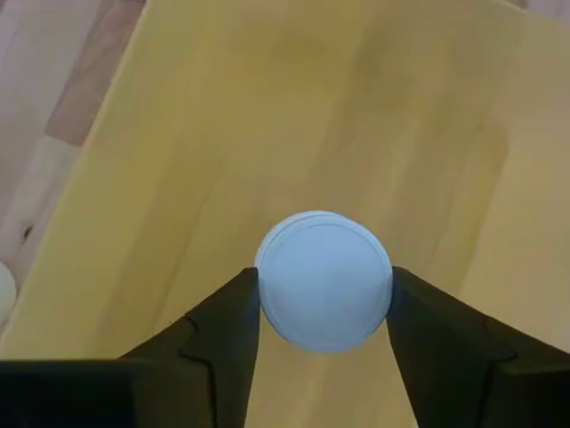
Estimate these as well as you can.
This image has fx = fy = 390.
Which one is deeper in the image, the point at (397, 149) or the white held bottle at pixel (322, 296)?
[A] the white held bottle at pixel (322, 296)
[B] the point at (397, 149)
[B]
How far is the point at (349, 121) from me, looking through this camera?
[A] 30.3 centimeters
[B] 44.8 centimeters
[C] 20.5 centimeters
[C]
What is the depth value of the point at (220, 113)?
[A] 20.1 centimeters
[B] 9.6 centimeters
[A]
From this vantage point, how far off is the point at (177, 125)?
[A] 20.0 centimeters
[B] 62.4 centimeters
[C] 110.2 centimeters
[D] 35.3 centimeters
[A]
How far away does the point at (360, 190) sit from the point where this was shot?
[A] 79.2 centimeters
[B] 156.4 centimeters
[C] 40.2 centimeters
[D] 20.4 centimeters
[D]
